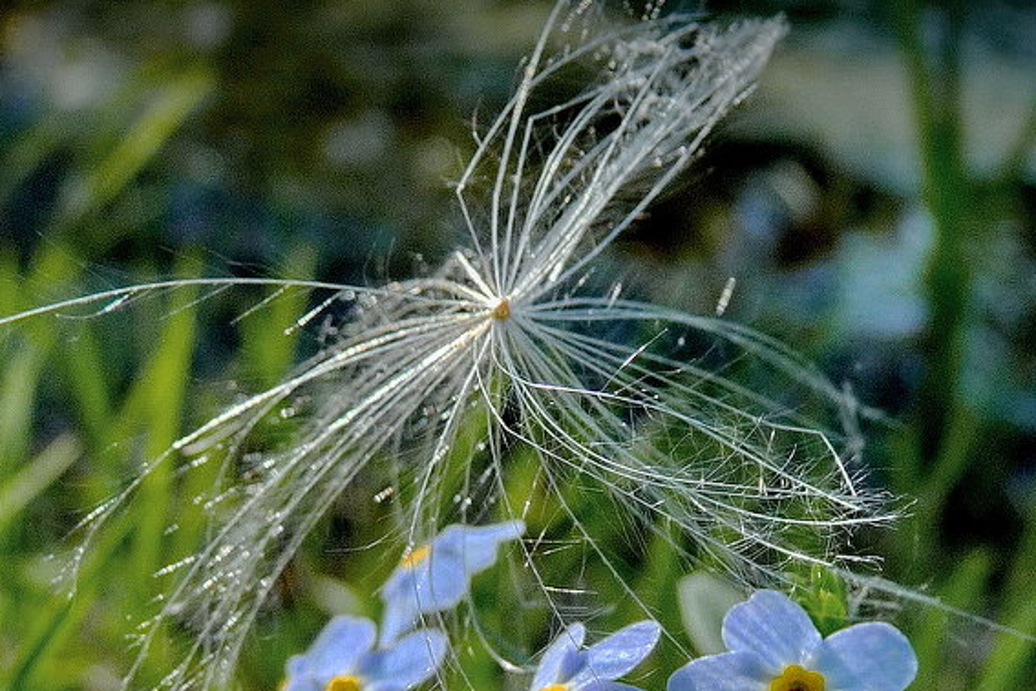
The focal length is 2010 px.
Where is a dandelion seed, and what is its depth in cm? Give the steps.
Pixel: (538, 350)
Opposite edges: (150, 627), (779, 35)
Size in the image = √((779 − 150)² + (627 − 35)²) = 864 px
Real size ≈ 3.4 cm
Distance = focal length × real size ÷ size in the image = 2010 × 3.4 ÷ 864 = 7.9 cm
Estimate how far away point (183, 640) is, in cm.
8.0
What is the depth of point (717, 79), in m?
0.08
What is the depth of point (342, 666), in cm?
7.7
